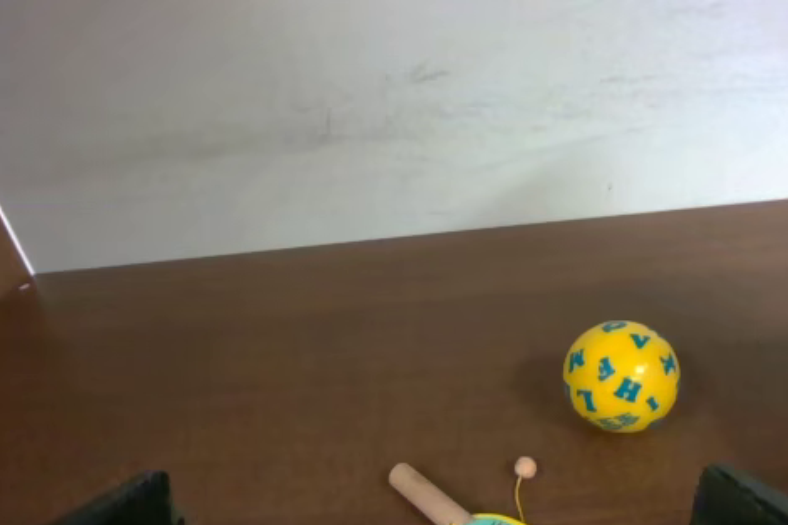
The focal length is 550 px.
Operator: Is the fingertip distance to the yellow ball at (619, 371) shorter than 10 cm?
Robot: no
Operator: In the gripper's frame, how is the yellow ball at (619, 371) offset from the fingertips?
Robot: right: 9.8 cm, then down: 9.3 cm, then forward: 18.1 cm
